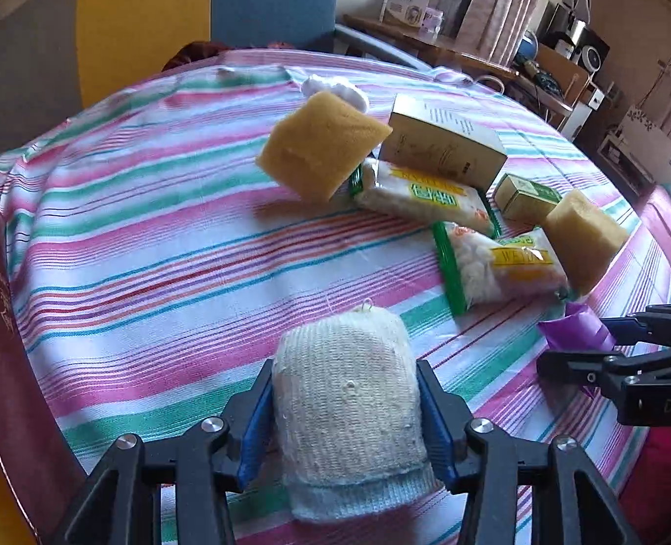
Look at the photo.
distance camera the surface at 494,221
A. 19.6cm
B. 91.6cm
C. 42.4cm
A
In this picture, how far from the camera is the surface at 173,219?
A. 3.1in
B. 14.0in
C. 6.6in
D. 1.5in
C
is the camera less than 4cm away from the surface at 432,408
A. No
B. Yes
A
